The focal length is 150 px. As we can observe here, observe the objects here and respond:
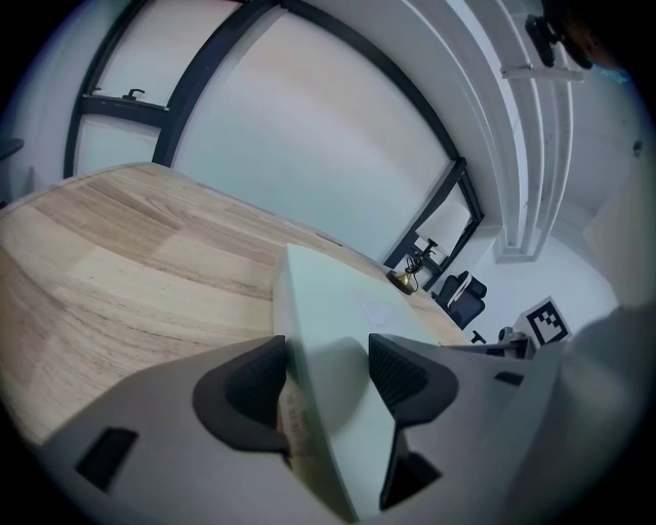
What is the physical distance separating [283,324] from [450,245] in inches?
22.68

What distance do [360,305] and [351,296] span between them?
0.011 metres

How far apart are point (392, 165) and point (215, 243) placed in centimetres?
103.1

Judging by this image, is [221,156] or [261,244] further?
[221,156]

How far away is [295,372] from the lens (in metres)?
0.080

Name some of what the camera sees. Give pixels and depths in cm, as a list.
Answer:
- folder [329, 349]: 9.4 cm

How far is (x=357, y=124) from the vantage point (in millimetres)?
658

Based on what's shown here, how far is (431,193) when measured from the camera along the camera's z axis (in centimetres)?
102.5

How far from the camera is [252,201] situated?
0.740 m

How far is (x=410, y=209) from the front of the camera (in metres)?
1.058

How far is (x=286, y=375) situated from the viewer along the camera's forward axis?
0.086m

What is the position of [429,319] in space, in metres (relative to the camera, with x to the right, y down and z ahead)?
(0.348, 0.192, 0.460)

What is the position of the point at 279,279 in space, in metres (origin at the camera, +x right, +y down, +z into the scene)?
(-0.045, 0.015, 0.139)

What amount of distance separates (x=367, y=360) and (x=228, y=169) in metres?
0.909

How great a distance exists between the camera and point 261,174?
2.246 feet

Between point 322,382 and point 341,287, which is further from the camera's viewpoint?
point 341,287

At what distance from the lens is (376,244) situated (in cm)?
114.9

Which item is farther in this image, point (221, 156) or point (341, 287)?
point (221, 156)
